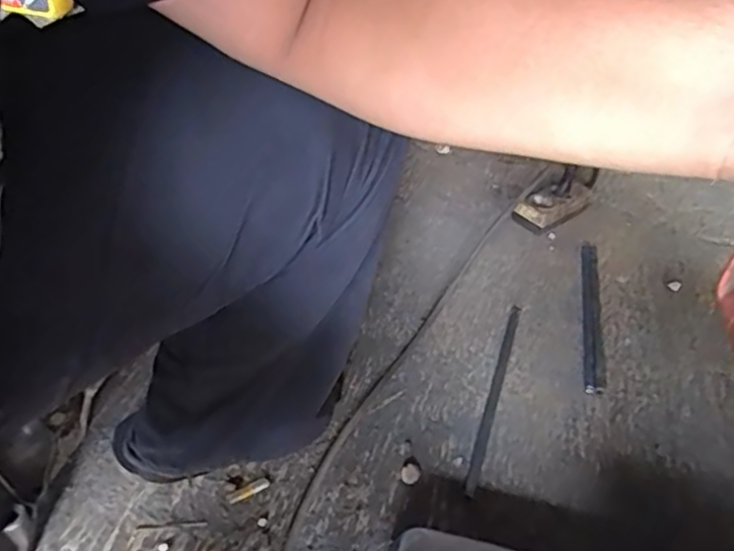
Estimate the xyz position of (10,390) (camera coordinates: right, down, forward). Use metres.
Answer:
(-0.226, 0.073, 0.404)

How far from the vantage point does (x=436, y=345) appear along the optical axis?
81.7cm

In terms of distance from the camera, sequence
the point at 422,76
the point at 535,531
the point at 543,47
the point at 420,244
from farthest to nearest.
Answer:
the point at 420,244
the point at 535,531
the point at 422,76
the point at 543,47

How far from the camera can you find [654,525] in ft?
2.080

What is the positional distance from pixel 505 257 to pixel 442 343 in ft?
0.698

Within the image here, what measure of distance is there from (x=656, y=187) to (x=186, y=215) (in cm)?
96.7

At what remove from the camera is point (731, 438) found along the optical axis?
732 millimetres

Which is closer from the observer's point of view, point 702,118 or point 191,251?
point 702,118

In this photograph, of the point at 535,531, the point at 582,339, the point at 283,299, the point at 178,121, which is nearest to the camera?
the point at 178,121

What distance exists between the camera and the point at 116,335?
40.2 cm

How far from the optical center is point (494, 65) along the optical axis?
25.0 centimetres

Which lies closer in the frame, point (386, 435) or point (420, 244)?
point (386, 435)

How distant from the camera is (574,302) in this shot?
2.913 feet

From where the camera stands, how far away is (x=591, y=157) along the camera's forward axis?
0.247 meters

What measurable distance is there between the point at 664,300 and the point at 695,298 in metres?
0.042

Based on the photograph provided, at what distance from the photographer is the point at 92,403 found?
695 millimetres

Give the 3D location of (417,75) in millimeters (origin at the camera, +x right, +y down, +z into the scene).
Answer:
(22, -85, 270)

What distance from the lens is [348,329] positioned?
0.556m

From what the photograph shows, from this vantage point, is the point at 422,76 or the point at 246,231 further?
the point at 246,231

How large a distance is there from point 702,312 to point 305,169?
0.730 m

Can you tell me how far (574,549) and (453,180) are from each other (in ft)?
2.222

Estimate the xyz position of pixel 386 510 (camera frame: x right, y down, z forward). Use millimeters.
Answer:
(19, 233, 634)

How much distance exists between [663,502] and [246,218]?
53.7 centimetres
